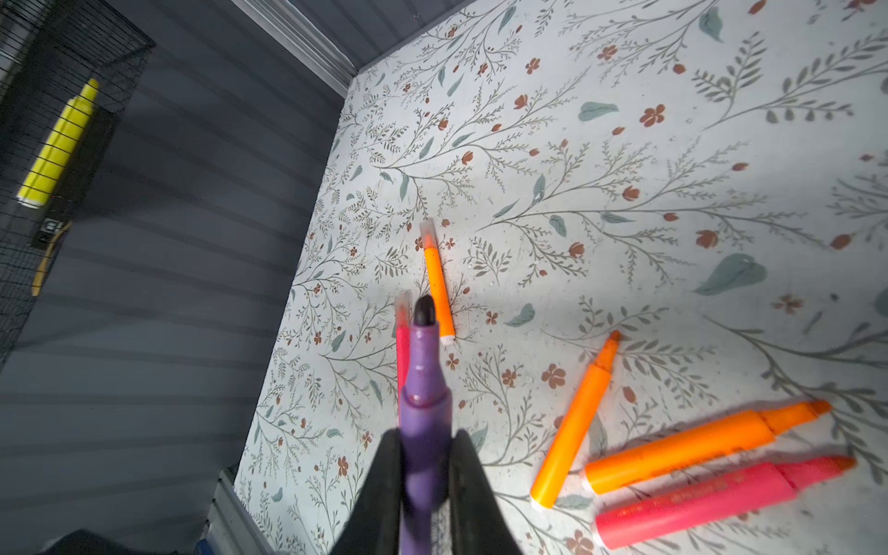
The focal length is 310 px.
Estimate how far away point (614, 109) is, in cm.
25.8
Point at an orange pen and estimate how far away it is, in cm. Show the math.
Location: (596, 380)
Edges: (538, 504), (618, 332)
Size in the image = √((618 − 538)² + (504 − 332)²) = 190 px
Physical size ≈ 11.9 cm
Depth = focal length × physical size / size in the image = 310 × 11.9 / 190 = 19.4 cm
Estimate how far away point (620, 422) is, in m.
0.200
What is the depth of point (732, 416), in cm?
16.4
